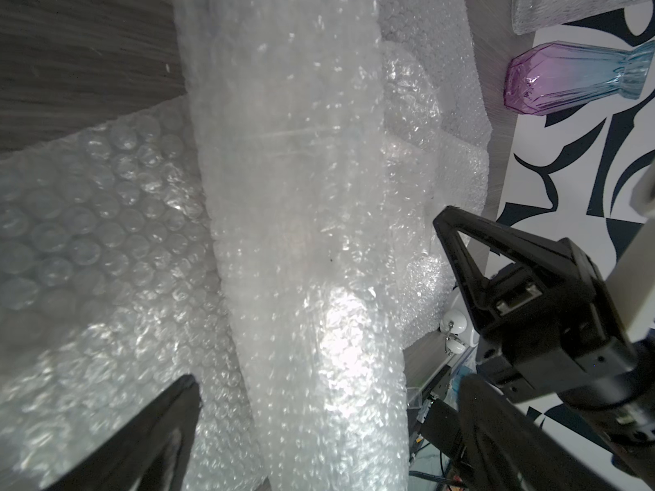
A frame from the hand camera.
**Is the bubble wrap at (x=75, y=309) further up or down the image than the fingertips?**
up

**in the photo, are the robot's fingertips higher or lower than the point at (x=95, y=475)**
higher

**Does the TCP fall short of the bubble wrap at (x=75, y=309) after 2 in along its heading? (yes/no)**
no

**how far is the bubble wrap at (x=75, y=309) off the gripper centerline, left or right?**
0.100 m to the left

